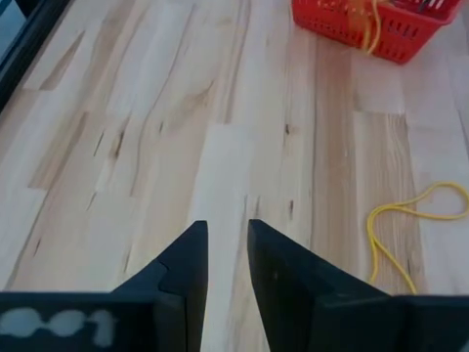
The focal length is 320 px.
> How far from the tips of my gripper is the small red square plastic bin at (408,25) (centimetres)? Answer in a sentence.
The gap is 28.2 cm.
